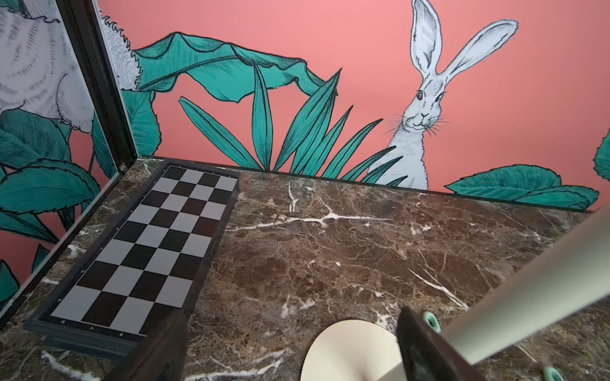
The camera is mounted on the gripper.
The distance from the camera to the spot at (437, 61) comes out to 399 mm.
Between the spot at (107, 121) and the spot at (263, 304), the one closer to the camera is the spot at (263, 304).
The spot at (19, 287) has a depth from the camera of 292 mm.
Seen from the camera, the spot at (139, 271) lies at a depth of 258 mm.
